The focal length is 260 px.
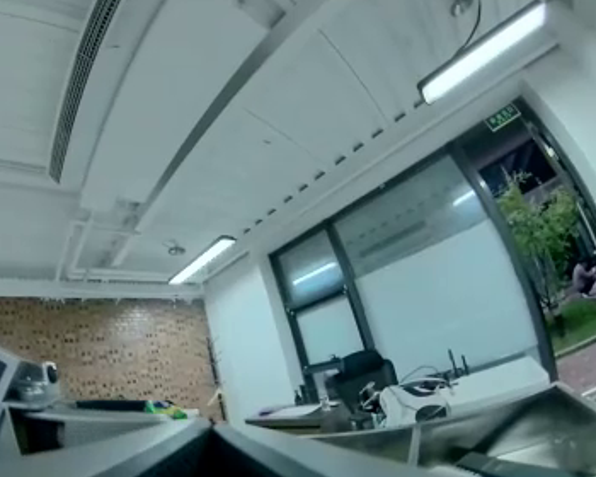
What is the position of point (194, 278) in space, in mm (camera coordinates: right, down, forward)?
(-1553, 589, 3672)

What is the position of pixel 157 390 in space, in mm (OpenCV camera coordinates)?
(-1729, 1959, 2576)

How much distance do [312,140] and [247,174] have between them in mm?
686

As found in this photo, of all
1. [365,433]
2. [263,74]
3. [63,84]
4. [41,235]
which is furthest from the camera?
[41,235]

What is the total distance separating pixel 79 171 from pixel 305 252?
2651 mm

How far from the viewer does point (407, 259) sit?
2743 mm

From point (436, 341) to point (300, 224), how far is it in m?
1.96

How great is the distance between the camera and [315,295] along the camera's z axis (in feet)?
10.38

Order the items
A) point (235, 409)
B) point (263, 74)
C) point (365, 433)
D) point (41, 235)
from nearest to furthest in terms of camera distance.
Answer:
1. point (365, 433)
2. point (263, 74)
3. point (41, 235)
4. point (235, 409)

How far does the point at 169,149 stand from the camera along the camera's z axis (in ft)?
4.98

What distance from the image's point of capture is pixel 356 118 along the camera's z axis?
7.977ft

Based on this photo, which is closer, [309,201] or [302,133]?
[302,133]

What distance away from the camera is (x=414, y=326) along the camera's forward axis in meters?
2.54

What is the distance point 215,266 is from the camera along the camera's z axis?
141.31 inches

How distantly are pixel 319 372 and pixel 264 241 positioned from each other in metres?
1.75

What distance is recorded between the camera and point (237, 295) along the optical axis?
3389 mm

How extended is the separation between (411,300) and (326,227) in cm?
128.5

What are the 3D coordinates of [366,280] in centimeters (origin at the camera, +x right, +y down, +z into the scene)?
(77.2, 44.3, 292.1)

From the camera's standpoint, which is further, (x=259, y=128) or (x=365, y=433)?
(x=259, y=128)

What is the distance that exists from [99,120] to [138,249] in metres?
1.96

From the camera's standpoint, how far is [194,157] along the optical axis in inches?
70.73

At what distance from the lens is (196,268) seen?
104.29 inches

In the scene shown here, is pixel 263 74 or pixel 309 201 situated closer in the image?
pixel 263 74
